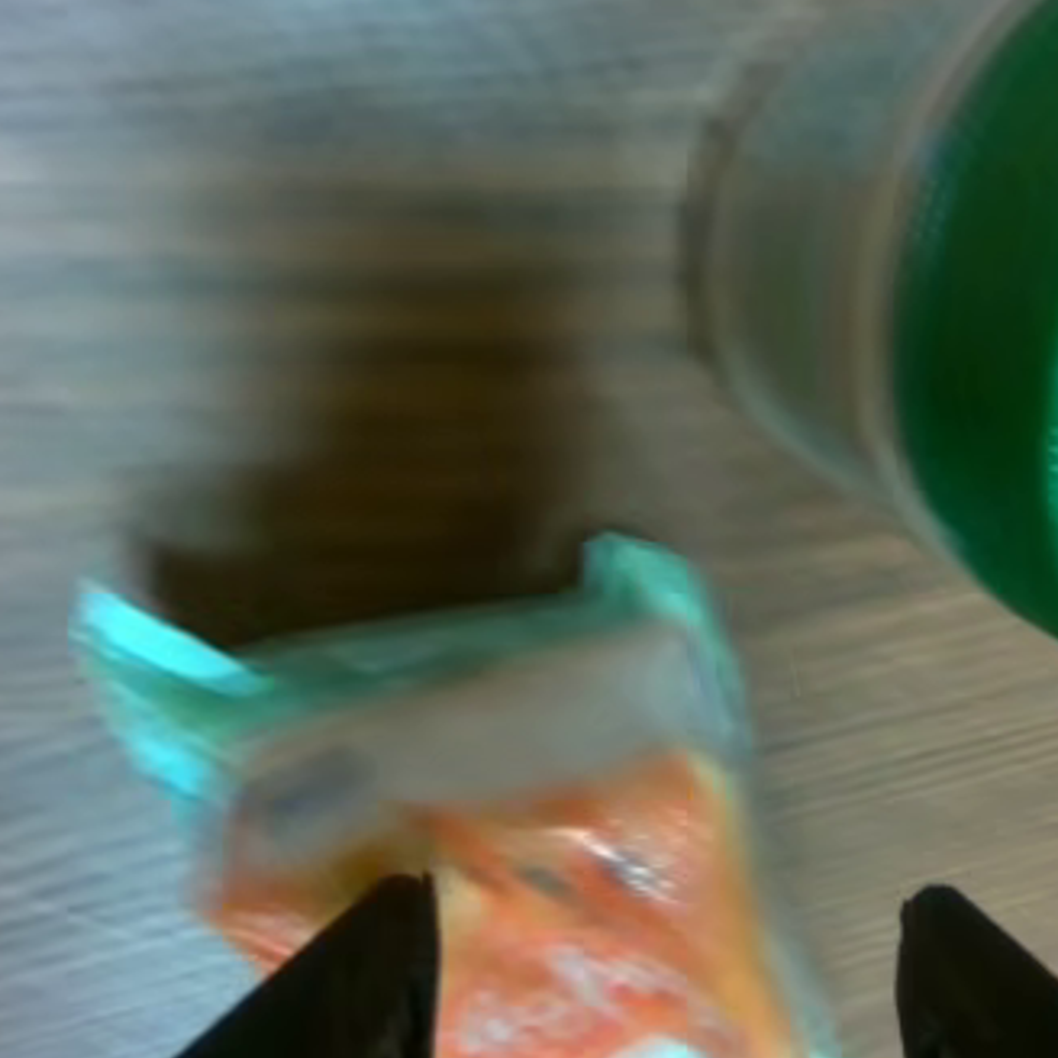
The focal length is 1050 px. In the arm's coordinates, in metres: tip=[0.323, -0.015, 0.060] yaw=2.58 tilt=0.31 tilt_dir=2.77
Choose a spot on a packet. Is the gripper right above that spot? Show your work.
Packet: at (498, 749)
Going straight down, the gripper lands at: (648, 872)
Offset right in the image ≈ -0.013 m
Offset up in the image ≈ 0.011 m
Image right, in the arm's axes = (cos(yaw), sin(yaw)) = (cos(2.58), sin(2.58)) = (-0.846, 0.533)
Image up, in the arm's axes = (-sin(yaw), cos(yaw)) = (-0.533, -0.846)
Move = offset right × image right + offset up × image up = -0.013 × (-0.846, 0.533) + 0.011 × (-0.533, -0.846) = (0.005, -0.016) m
Target = tip + move = (0.323, -0.015) + (0.005, -0.016) = (0.328, -0.031) m
Distance to move = √(0.005² + (-0.016)²) = 0.017 m
Lined up (within 0.02 m)? 0.017 < 0.02, so yes
